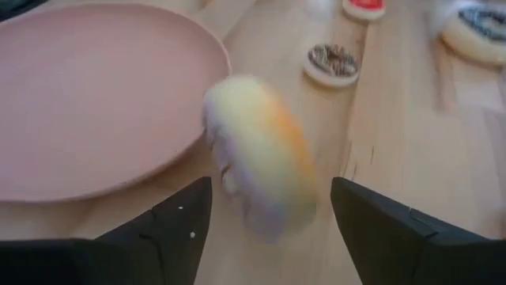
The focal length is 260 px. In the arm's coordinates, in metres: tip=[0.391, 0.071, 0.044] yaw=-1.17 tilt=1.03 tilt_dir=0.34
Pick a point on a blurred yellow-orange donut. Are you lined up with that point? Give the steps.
Blurred yellow-orange donut: at (261, 162)
Where the gripper would land if it went straight down: (276, 188)
Offset right in the picture ≈ -0.008 m
Offset up in the picture ≈ 0.004 m
Picture right, in the arm's axes = (cos(yaw), sin(yaw)) = (cos(-1.17), sin(-1.17)) = (0.390, -0.921)
Picture up, in the arm's axes = (-sin(yaw), cos(yaw)) = (0.921, 0.390)
Move = offset right · picture right + offset up · picture up = -0.008 · (0.390, -0.921) + 0.004 · (0.921, 0.390) = (0.001, 0.009) m
Target = tip + move = (0.391, 0.071) + (0.001, 0.009) = (0.392, 0.080) m
Distance to move = √(0.001² + 0.009²) = 0.009 m
Lined up (within 0.02 m)? 0.009 < 0.02, so yes
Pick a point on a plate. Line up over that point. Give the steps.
Plate: at (87, 95)
Where the gripper would land if it went straight down: (276, 188)
Offset right in the picture ≈ -0.132 m
Offset up in the picture ≈ 0.098 m
Picture right, in the arm's axes = (cos(yaw), sin(yaw)) = (cos(-1.17), sin(-1.17)) = (0.390, -0.921)
Picture up, in the arm's axes = (-sin(yaw), cos(yaw)) = (0.921, 0.390)
Move = offset right · picture right + offset up · picture up = -0.132 · (0.390, -0.921) + 0.098 · (0.921, 0.390) = (0.039, 0.160) m
Target = tip + move = (0.391, 0.071) + (0.039, 0.160) = (0.430, 0.231) m
Distance to move = √(0.039² + 0.160²) = 0.165 m
Lined up already (within 0.02 m)? 0.165 ≥ 0.02, so no
